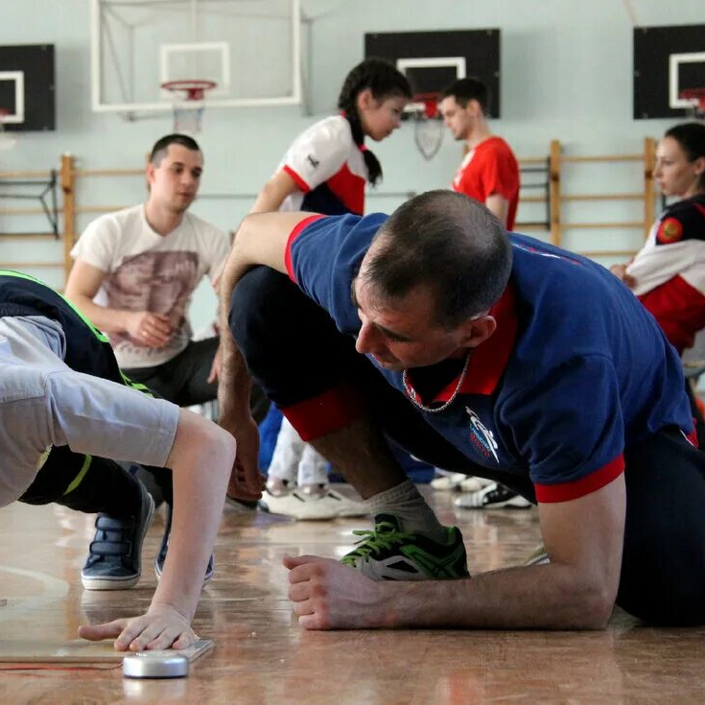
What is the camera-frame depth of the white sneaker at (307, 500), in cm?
444.5
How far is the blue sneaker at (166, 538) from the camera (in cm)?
286.9
